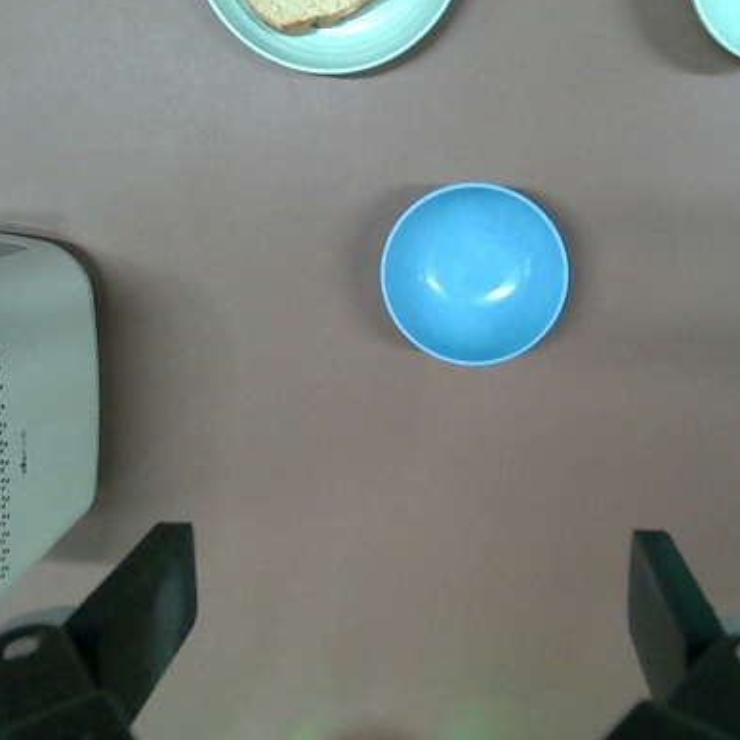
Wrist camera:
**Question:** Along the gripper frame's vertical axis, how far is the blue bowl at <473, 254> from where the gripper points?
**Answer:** 5.3 cm up

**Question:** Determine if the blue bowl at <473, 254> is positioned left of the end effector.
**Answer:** No

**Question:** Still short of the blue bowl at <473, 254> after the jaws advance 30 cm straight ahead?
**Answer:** Yes

